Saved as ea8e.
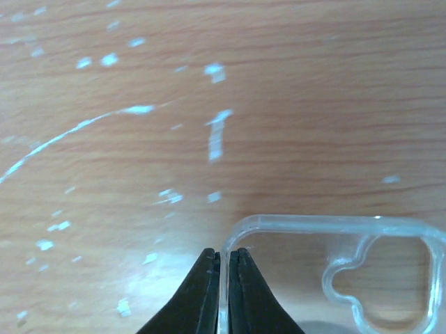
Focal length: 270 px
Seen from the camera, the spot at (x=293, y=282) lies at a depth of 0.105m.
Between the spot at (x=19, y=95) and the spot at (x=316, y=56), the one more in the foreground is the spot at (x=316, y=56).
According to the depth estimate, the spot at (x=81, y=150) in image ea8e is 0.119m from the camera.
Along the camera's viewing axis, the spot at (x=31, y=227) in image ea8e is 0.130m out.
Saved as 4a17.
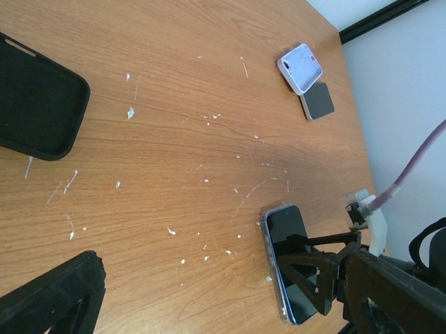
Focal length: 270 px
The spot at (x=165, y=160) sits 0.277m from the camera.
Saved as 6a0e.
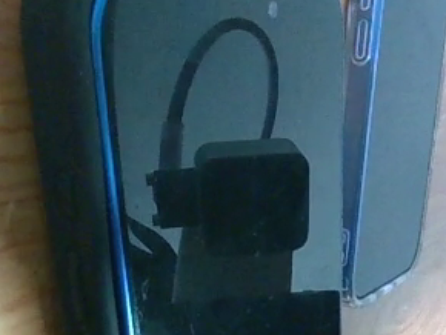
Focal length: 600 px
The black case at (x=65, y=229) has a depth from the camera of 0.095m.
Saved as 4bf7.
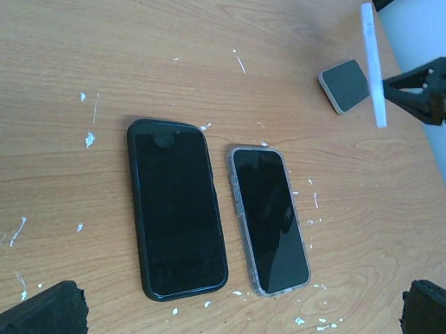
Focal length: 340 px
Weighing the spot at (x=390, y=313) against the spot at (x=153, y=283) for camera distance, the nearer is the spot at (x=153, y=283).
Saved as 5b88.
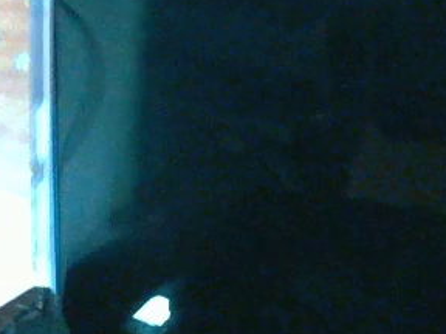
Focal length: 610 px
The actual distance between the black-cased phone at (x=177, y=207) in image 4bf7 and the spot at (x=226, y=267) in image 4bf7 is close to 0.068m.
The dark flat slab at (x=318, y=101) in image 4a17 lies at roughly 0.561m from the camera.
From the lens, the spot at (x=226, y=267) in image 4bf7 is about 0.294m away.
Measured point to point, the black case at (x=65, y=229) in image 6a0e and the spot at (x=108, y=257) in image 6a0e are 0.008m apart.
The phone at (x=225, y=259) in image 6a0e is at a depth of 0.114m.
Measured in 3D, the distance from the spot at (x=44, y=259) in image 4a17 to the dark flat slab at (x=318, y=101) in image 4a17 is 0.533m.
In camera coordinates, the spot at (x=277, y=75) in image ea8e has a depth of 0.099m.
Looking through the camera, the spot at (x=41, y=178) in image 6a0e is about 0.096m away.
